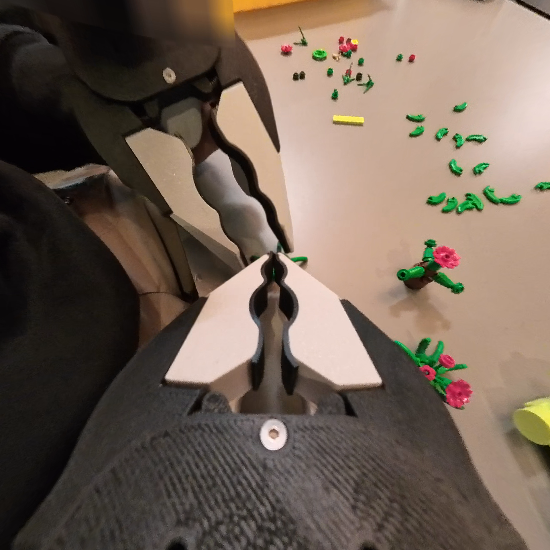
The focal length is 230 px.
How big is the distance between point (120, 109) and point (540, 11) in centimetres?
61.2

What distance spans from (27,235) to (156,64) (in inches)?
5.49

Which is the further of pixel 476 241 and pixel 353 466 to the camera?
pixel 476 241

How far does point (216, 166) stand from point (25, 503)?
23.7 cm

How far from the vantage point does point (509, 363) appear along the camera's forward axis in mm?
149

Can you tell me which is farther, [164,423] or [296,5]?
[296,5]

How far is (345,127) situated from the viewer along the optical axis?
9.50 inches

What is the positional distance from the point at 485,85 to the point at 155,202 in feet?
1.277

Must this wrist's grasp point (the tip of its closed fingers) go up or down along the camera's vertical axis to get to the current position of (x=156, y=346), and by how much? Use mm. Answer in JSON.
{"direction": "down", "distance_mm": 37}

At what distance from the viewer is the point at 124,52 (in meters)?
0.105

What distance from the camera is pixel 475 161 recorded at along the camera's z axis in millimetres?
221

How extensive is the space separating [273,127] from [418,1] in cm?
46.2

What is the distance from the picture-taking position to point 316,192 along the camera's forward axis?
207 mm

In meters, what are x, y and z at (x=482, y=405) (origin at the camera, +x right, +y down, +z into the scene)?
(0.126, 0.079, 0.140)

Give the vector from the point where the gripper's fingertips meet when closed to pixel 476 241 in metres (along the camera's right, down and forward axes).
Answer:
(0.162, -0.012, 0.033)

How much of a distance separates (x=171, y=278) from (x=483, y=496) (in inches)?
9.50

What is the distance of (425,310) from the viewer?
163 millimetres

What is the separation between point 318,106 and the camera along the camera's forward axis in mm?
256

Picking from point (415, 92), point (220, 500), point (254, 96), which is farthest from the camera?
point (415, 92)

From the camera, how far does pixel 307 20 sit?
33.5cm

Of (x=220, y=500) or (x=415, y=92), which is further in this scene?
(x=415, y=92)

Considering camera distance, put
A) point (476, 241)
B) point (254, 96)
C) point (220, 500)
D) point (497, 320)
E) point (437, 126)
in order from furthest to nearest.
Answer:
point (437, 126) → point (476, 241) → point (497, 320) → point (254, 96) → point (220, 500)

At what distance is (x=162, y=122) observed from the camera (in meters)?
0.136

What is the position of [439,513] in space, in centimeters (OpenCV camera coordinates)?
(2.8, 4.1, 4.0)

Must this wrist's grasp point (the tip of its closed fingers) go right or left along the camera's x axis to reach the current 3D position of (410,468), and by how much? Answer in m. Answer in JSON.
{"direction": "right", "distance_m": 0.026}

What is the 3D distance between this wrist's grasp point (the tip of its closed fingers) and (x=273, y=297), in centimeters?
3.4

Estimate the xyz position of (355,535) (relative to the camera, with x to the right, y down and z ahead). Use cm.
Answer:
(1.3, 4.3, 3.8)
